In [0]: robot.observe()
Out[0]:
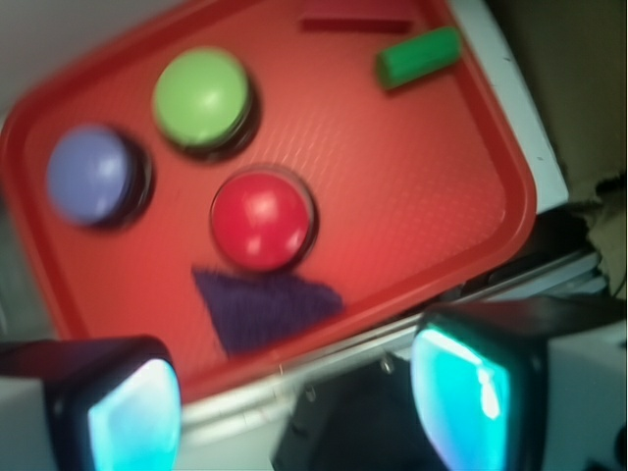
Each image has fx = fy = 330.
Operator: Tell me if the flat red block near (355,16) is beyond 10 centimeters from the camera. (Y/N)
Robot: Y.
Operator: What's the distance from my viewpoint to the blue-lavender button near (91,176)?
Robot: 24.8 centimeters.
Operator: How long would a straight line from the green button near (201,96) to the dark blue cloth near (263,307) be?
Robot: 16.8 centimeters.
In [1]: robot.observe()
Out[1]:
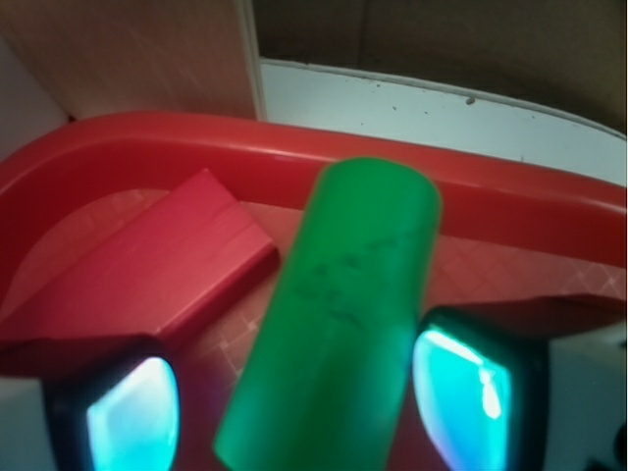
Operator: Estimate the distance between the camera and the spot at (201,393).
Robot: 7.3 centimeters.
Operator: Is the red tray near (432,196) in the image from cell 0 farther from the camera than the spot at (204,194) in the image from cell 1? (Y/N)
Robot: Y.
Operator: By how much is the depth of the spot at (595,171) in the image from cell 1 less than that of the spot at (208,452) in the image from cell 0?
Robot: 16.0 centimeters.
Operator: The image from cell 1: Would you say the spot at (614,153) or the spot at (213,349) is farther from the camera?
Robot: The spot at (614,153).
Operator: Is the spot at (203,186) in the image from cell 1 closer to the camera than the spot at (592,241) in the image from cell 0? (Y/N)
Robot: Y.
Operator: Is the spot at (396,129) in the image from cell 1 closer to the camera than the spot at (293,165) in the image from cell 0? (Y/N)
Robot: Y.
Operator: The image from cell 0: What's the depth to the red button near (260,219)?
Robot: 23.6 centimeters.
